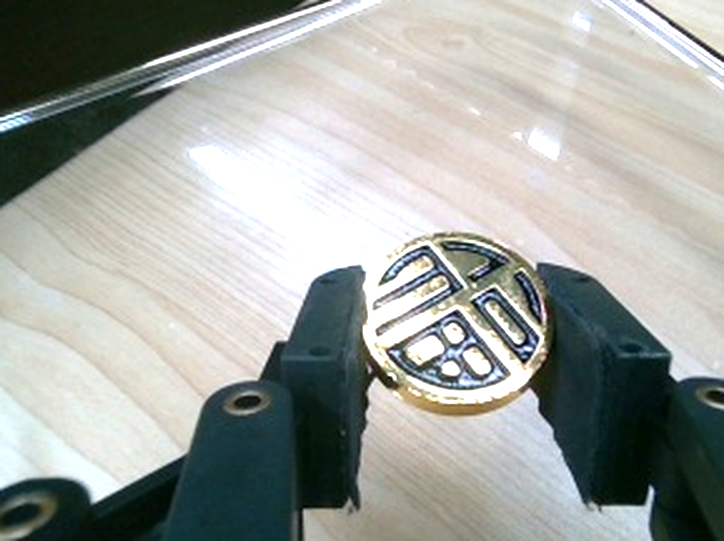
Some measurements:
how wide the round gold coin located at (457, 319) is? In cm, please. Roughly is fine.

3 centimetres.

